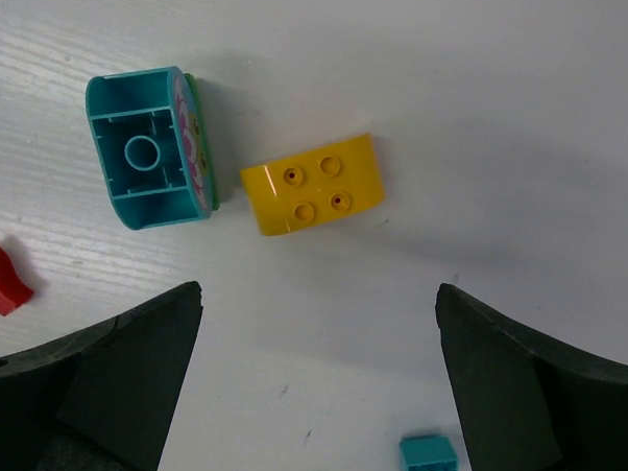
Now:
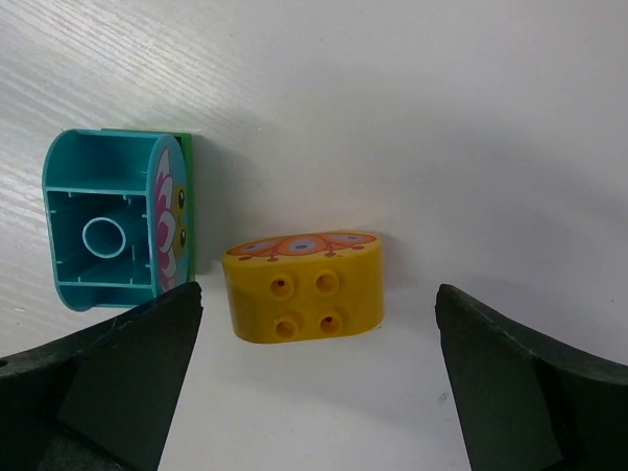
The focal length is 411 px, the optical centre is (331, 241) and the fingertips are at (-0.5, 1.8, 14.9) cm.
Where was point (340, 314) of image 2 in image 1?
[347, 194]
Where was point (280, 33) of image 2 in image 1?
out of view
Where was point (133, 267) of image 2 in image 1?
[168, 180]
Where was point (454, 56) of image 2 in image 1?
out of view
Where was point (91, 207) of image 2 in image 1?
[127, 134]
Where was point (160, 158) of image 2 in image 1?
[174, 82]
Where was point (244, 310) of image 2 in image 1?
[265, 205]
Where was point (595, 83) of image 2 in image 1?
out of view
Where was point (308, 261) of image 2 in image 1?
[311, 151]
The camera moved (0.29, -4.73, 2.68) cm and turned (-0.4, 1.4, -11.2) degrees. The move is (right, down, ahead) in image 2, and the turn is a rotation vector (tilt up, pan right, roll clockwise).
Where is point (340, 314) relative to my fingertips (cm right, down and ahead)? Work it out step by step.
Match in image 1: (347, 194)
Lens distortion: small
Corrected for the turn = (347, 194) rotated by (0.4, -1.4, 11.2) degrees = (346, 194)
Disparity in y = 194 - 314 = -120 px
Pixels from centre = 194 - 241 = -47 px
Depth = (focal length * move down - pixels from centre * move ahead) / disparity = (411 * (-4.73) - (-47) * 2.68) / (-120) = (-1944.03 - (-125.96)) / (-120) = -1818.07 / (-120) = 15.2 cm
Right of the camera = (x - centre x) * depth / focal length = (340 - 331) * 15.2 / 411 = 0.3 cm
Down from the camera = (y - centre y) * depth / focal length = (314 - 241) * 15.2 / 411 = 2.7 cm
Offset = (right, down, depth) - fingertips = (0.3, 2.7, 15.2) - (-0.5, 1.8, 14.9) = (0.8, 0.9, 0.3) cm
Between the fingers? yes
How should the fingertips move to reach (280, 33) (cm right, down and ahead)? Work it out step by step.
Match in image 1: out of view, so can't triangulate
Estimated depth: about 15.6 cm
Right of the camera = (x - centre x) * depth / focal length = (280 - 331) * 15.6 / 411 = -1.9 cm
Down from the camera = (y - centre y) * depth / focal length = (33 - 241) * 15.6 / 411 = -7.9 cm
Offset = (right, down, depth) - fingertips = (-1.9, -7.9, 15.6) - (-0.5, 1.8, 14.9) = (-1.4, -9.7, 0.7) cm
Between the fingers? no
